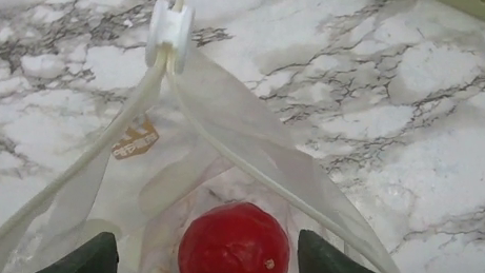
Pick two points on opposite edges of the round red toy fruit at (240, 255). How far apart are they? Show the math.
Physical span ≈ 6.8 cm
Edge pixels: (178, 255), (288, 255)
Span in pixels = 288 − 178 = 110 px
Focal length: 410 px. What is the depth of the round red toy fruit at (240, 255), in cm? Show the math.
Distance from the camera = focal length × physical span / span in pixels = 410 × 6.8 / 110 = 25.3 cm
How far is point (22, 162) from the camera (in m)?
0.34
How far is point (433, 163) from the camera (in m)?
0.33
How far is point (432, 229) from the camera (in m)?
0.32
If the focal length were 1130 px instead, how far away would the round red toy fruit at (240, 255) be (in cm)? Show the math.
Distance from the camera = focal length × physical span / span in pixels = 1130 × 6.8 / 110 = 69.9 cm
